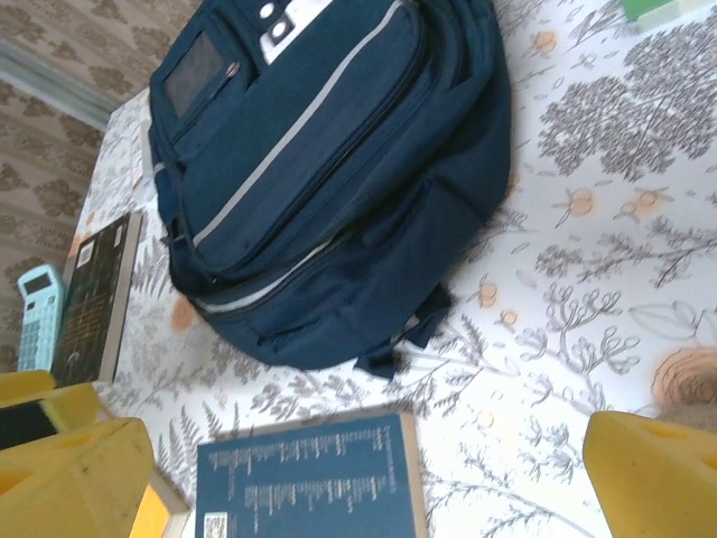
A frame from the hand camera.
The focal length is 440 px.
1. Does the bag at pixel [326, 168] appear on the left or right relative to the tool tip? Format: JSON
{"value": "left"}
2. Guess how far the bag is from the lens. (Unit: inches) Format: JSON
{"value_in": 10.8}
3. In the wrist camera, up or down from the end effector centerline, how far is the bag (inches)? Format: JSON Count down as positive.
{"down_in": -0.5}
